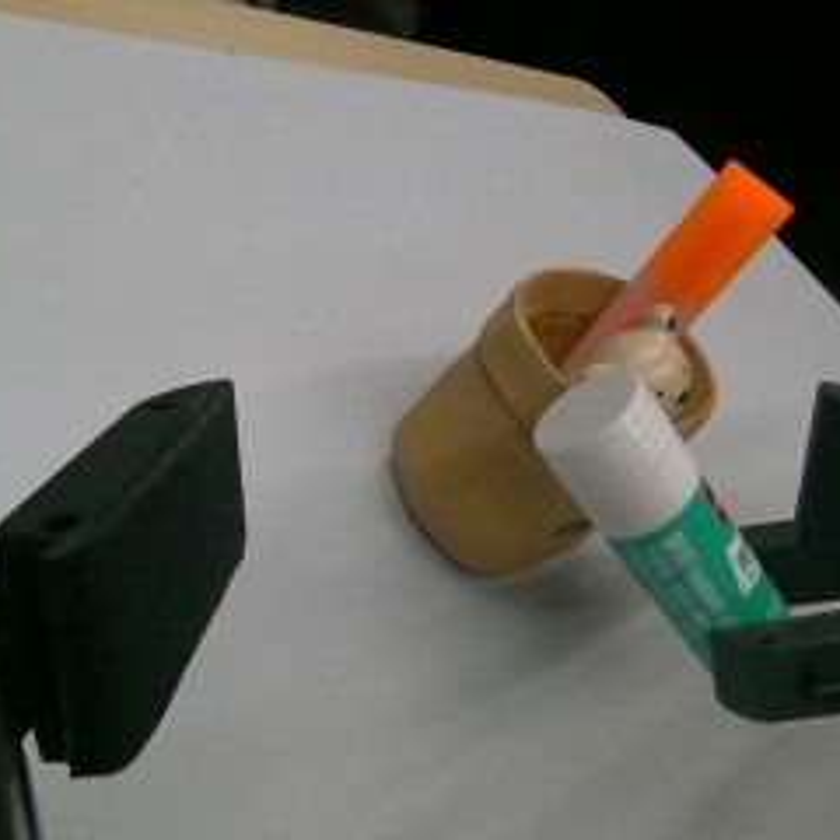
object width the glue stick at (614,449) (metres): 0.023
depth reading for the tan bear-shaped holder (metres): 0.226
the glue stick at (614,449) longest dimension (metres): 0.063
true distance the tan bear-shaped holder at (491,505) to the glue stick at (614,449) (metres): 0.080
